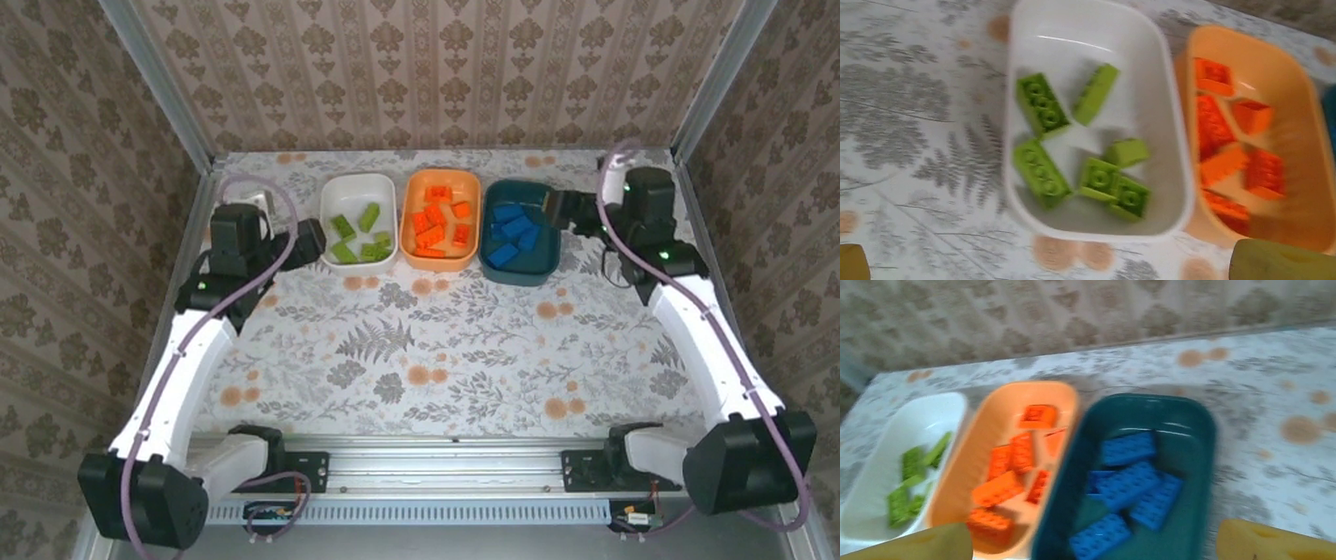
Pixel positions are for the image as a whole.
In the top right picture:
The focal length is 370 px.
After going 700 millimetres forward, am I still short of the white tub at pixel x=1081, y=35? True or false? false
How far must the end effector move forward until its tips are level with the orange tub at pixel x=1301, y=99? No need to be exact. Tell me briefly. I'd say 320 millimetres.
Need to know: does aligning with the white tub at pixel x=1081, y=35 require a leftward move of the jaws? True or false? false
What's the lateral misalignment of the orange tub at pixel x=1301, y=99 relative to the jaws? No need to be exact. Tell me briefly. 297 millimetres to the right, roughly.
